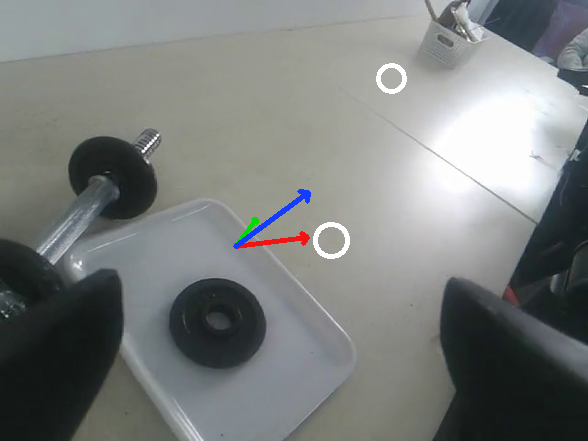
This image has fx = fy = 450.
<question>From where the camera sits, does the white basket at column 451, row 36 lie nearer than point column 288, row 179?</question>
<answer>No.</answer>
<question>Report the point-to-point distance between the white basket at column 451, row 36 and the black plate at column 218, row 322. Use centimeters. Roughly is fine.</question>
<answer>108 centimeters.</answer>
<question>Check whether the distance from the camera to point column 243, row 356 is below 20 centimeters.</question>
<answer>No.</answer>
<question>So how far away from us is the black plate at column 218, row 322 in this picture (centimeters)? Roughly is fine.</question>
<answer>43 centimeters.</answer>
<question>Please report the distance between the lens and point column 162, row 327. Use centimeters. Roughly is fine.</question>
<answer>41 centimeters.</answer>
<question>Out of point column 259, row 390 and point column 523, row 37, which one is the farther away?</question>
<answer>Point column 523, row 37.</answer>
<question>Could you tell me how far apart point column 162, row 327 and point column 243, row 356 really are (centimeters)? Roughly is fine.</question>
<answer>8 centimeters.</answer>
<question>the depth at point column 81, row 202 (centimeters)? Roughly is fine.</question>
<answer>42 centimeters.</answer>
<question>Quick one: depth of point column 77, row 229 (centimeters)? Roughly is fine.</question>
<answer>41 centimeters.</answer>
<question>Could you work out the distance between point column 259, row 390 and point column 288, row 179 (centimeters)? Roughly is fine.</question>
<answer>31 centimeters.</answer>
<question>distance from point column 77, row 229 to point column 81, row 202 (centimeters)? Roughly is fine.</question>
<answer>3 centimeters.</answer>
